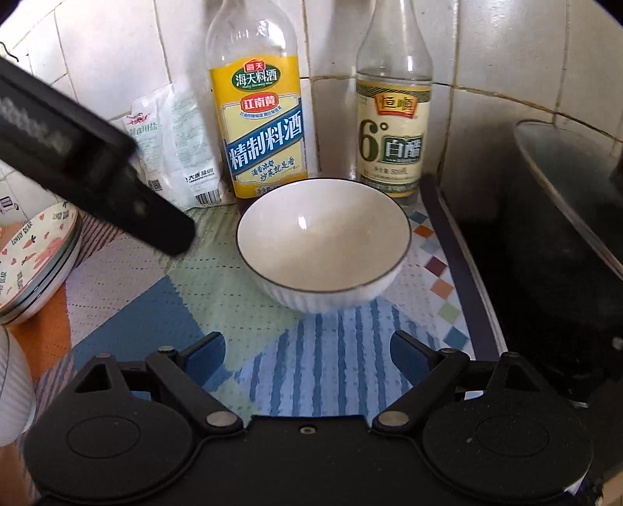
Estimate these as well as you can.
How far away does the yellow-label bottle near (x=261, y=117) sit from the point where this was shot? Tell me briefly.
=> It's about 0.218 m away.
Give the pixel coordinates of the vinegar bottle.
=> (x=393, y=117)
How far away from the viewer does the salt bag sit? Tell me briefly.
=> Estimated at 0.258 m.
Let me check the distance from point (x=159, y=143) to point (x=486, y=55). Tell me briefly.
=> roughly 0.356 m
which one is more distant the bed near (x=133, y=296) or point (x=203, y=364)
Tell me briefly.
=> I don't see the bed anywhere in the frame.
